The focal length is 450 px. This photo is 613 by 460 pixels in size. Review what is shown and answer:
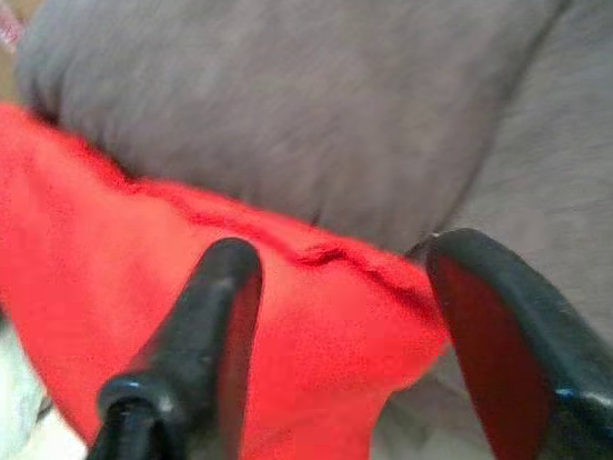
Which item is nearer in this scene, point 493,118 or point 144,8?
point 144,8

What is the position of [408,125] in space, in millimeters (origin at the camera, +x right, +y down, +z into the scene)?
(46, -48, 204)

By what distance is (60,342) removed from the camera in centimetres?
19.4

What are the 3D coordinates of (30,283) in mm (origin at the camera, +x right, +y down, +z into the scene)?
(-130, 25, 207)

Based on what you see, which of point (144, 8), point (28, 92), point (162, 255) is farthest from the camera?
point (28, 92)

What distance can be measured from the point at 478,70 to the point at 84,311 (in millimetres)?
217

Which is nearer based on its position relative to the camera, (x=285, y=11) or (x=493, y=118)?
(x=285, y=11)

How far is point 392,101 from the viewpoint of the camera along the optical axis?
200 millimetres

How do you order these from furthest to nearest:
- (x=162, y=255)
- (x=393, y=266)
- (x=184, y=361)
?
(x=162, y=255) > (x=393, y=266) > (x=184, y=361)

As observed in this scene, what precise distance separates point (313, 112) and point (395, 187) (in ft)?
0.167

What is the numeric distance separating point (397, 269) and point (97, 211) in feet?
0.431

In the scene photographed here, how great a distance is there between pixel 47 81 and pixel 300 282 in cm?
18.1

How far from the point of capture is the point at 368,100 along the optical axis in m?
0.196

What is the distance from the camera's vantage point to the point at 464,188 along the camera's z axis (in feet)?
0.813

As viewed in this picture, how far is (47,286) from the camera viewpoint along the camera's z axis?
0.650 ft

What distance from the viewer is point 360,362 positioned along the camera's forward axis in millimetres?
140

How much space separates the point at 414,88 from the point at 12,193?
0.209 meters

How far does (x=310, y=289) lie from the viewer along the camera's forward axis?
0.145 meters

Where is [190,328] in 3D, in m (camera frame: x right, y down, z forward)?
(-0.017, 0.014, 0.065)

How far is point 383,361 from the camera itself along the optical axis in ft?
0.458

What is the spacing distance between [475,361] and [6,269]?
23.2 cm

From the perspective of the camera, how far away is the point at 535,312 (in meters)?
0.068

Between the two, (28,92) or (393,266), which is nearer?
(393,266)
